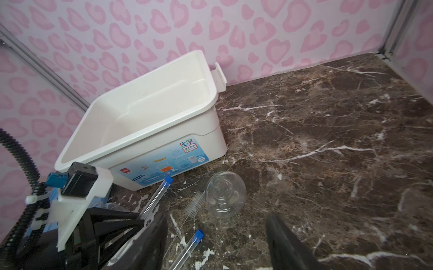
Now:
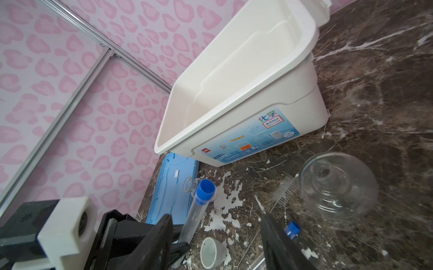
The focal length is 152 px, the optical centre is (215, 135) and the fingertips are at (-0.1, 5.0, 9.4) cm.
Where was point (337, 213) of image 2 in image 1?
[226, 212]
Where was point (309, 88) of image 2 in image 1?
[214, 127]
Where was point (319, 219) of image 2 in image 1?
[217, 223]
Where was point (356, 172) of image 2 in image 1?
[237, 183]
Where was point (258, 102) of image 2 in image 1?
[179, 131]
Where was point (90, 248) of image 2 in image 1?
out of view
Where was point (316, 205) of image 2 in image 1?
[215, 210]
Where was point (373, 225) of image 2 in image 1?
[245, 220]
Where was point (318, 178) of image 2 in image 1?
[215, 186]
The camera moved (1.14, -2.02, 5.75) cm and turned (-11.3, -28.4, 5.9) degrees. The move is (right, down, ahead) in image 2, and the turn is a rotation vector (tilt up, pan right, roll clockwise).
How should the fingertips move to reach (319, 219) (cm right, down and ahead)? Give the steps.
Same point in image 1: (217, 223)
Lens distortion: small
Without the rotation = (217, 223) rotated by (11.3, 28.4, -5.9) degrees = (304, 191)
Disparity in y = 191 - 219 = -28 px
Pixels from centre = 191 - 135 = 56 px
Depth = (focal length * move down - pixels from centre * move ahead) / disparity = (152 * (-2.02) - 56 * 5.75) / (-28) = (-307.04 - 322) / (-28) = -629.04 / (-28) = 22.5 cm
Right of the camera ≈ 15.5 cm
Down from the camera ≈ 11.7 cm
From the fingertips = (right, down, depth) - fingertips = (15.5, 11.7, 22.5) - (-0.1, 5.0, 9.4) = (15.6, 6.7, 13.1) cm
Between the fingers? no
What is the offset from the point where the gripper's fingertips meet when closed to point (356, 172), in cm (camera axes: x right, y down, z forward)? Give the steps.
Same point in image 1: (237, 183)
Lens distortion: small
Without the rotation = (237, 183) rotated by (11.3, 28.4, -5.9) degrees = (329, 151)
Disparity in x = 329 - 356 = -27 px
Pixels from centre = 329 - 215 = 114 px
Depth = (focal length * move right - pixels from centre * move ahead) / disparity = (152 * 1.14 - 114 * 5.75) / (-27) = (173.28 - 655.5) / (-27) = -482.22 / (-27) = 17.9 cm
Right of the camera ≈ 16.7 cm
Down from the camera ≈ 4.1 cm
From the fingertips = (right, down, depth) - fingertips = (16.7, 4.1, 17.9) - (-0.1, 5.0, 9.4) = (16.8, -0.9, 8.5) cm
Between the fingers? no
